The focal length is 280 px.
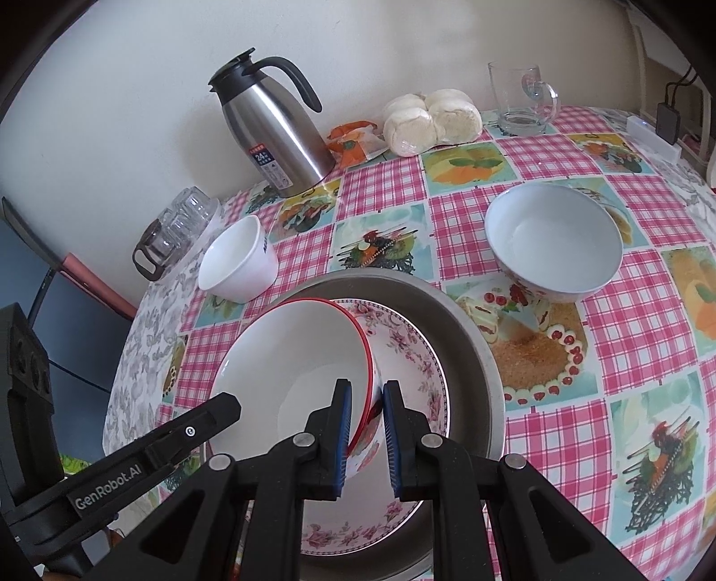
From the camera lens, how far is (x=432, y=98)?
12.36 inches

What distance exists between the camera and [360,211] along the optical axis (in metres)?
0.337

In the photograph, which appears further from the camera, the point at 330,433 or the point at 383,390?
the point at 383,390

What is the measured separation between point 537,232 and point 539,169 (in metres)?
0.147

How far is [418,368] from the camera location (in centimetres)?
16.6

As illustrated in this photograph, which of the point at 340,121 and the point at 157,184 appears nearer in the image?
the point at 340,121

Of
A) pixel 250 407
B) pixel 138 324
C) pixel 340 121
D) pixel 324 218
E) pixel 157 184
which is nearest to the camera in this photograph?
pixel 250 407

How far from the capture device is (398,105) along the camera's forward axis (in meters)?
0.329

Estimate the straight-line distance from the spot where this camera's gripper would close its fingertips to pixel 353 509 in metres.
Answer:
0.084

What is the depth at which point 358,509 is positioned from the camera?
0.137m

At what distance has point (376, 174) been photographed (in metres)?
0.369

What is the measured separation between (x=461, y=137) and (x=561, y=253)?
257 millimetres

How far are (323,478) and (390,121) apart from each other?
408mm

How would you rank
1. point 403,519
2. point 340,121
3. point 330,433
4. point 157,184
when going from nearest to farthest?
point 330,433
point 403,519
point 340,121
point 157,184

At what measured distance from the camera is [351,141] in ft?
1.237

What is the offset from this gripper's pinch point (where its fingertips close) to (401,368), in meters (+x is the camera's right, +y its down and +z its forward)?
(0.025, -0.001, 0.052)

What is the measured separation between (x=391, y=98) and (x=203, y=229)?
19.63 inches

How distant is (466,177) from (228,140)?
541mm

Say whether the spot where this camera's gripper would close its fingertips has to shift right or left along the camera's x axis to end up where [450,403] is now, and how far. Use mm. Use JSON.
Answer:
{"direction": "right", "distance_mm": 45}

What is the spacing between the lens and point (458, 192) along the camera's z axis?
0.287 meters

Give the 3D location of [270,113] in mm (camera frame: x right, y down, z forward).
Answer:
(-142, -311, 322)

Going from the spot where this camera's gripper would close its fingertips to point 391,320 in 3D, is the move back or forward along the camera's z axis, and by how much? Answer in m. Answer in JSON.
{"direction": "forward", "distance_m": 0.051}

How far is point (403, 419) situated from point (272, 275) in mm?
289

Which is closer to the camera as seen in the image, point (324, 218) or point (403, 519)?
point (403, 519)

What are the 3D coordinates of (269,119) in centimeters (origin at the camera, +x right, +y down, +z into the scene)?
(-14.5, -30.1, 32.8)

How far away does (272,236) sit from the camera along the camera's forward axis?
39.8cm

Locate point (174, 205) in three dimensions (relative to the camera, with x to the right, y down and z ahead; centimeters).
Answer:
(-48.2, -28.1, 54.1)
